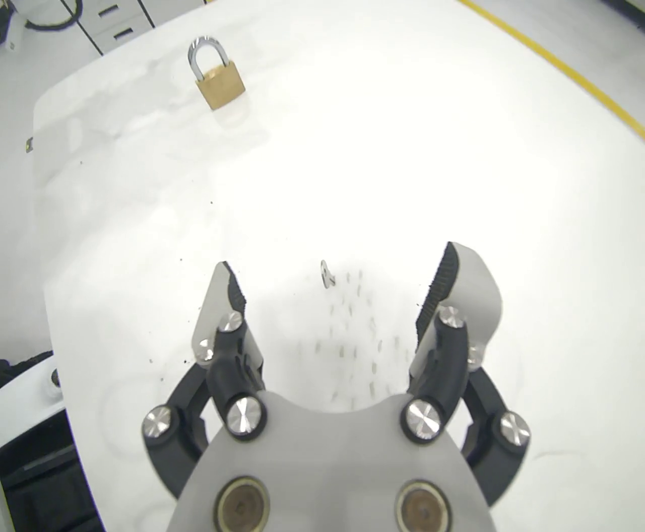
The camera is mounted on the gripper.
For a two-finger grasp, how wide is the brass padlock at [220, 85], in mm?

40 mm

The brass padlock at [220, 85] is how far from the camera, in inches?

9.7 in

